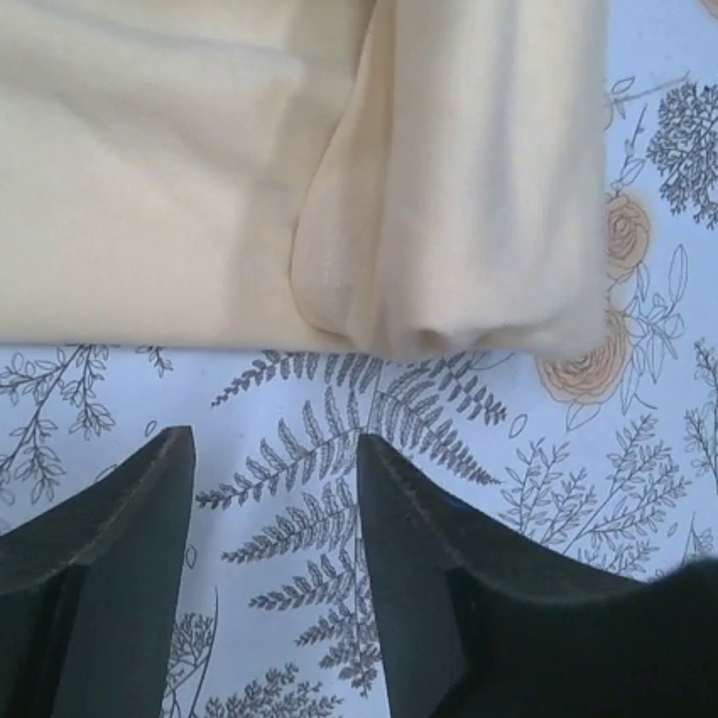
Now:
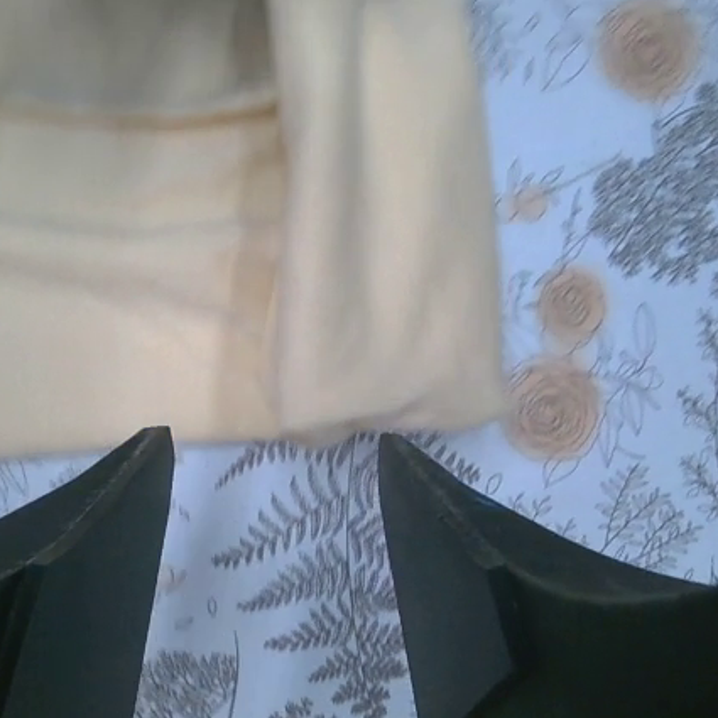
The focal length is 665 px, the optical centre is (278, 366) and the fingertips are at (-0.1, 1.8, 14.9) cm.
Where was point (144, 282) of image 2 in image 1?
[155, 112]
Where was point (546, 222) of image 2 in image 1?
[611, 135]
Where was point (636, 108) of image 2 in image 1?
[710, 27]
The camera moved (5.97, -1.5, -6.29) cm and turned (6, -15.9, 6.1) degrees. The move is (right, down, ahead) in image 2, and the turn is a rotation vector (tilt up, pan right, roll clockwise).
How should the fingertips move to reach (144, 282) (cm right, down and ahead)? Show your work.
Match in image 1: (155, 112)
Lens distortion: small
With the camera's turn undone = (155, 112) rotated by (-6, 15.9, -6.1) degrees = (320, 197)
Disparity in x = 320 - 144 = 176 px
Pixels from centre = 320 - 278 = 42 px
Depth = (focal length * move right - pixels from centre * move ahead) / disparity = (665 * 5.97 - 42 * (-6.29)) / 176 = (3970.05 - (-264.18)) / 176 = 4234.23 / 176 = 24.1 cm
Right of the camera = (x - centre x) * depth / focal length = (144 - 278) * 24.1 / 665 = -4.9 cm
Down from the camera = (y - centre y) * depth / focal length = (282 - 366) * 24.1 / 665 = -3.0 cm
Offset = (right, down, depth) - fingertips = (-4.9, -3.0, 24.1) - (-0.1, 1.8, 14.9) = (-4.8, -4.8, 9.2) cm
Is that point where the fingertips would close? no
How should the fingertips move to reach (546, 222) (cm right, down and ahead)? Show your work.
Match in image 1: (611, 135)
Lens distortion: small
With the camera's turn undone = (611, 135) rotated by (-6, 15.9, -6.1) degrees = (837, 123)
Disparity in x = 837 - 546 = 291 px
Pixels from centre = 837 - 278 = 559 px
Depth = (focal length * move right - pixels from centre * move ahead) / disparity = (665 * 5.97 - 559 * (-6.29)) / 291 = (3970.05 - (-3516.11)) / 291 = 7486.16 / 291 = 25.7 cm
Right of the camera = (x - centre x) * depth / focal length = (546 - 278) * 25.7 / 665 = 10.4 cm
Down from the camera = (y - centre y) * depth / focal length = (222 - 366) * 25.7 / 665 = -5.6 cm
Offset = (right, down, depth) - fingertips = (10.4, -5.6, 25.7) - (-0.1, 1.8, 14.9) = (10.5, -7.4, 10.8) cm
Is that point where the fingertips would close? no
